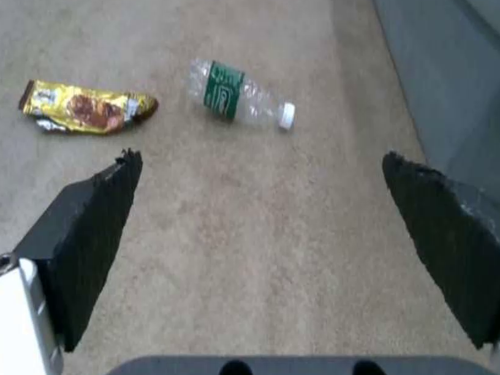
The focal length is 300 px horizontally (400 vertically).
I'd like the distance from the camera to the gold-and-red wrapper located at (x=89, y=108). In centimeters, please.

It's 48.1 centimeters away.

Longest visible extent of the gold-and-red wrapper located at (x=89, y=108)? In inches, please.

close to 7.5 inches

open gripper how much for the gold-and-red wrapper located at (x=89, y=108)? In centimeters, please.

Roughly 7.2 centimeters.

